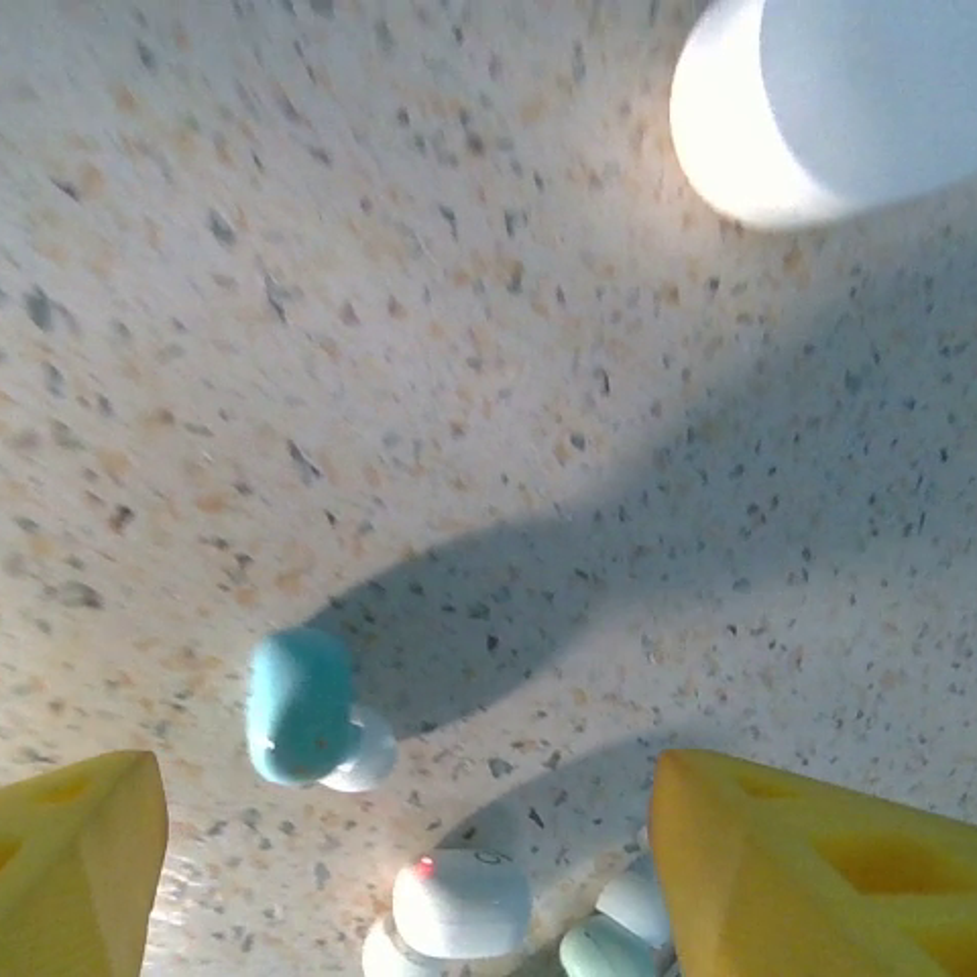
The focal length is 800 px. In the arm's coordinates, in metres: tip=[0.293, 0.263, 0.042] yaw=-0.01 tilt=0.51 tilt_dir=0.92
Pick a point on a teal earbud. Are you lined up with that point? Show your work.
Teal earbud: at (302, 709)
Where the gripper would land: (359, 734)
Gap right in the picture ~ -0.008 m
Gap up in the picture ~ 0.005 m
Picture right, in the arm's axes = (cos(yaw), sin(yaw)) = (cos(-0.01), sin(-0.01)) = (1.000, -0.010)
Picture up, in the arm's axes = (-sin(yaw), cos(yaw)) = (0.010, 1.000)
Move = gap right * picture right + gap up * picture up = -0.008 * (1.000, -0.010) + 0.005 * (0.010, 1.000) = (-0.008, 0.005) m
Target = tip + move = (0.293, 0.263) + (-0.008, 0.005) = (0.285, 0.268) m
Length of the move = sqrt((-0.008)**2 + 0.005**2) = 0.009 m
Lined up (within 0.02 m)? 0.009 < 0.02, so yes
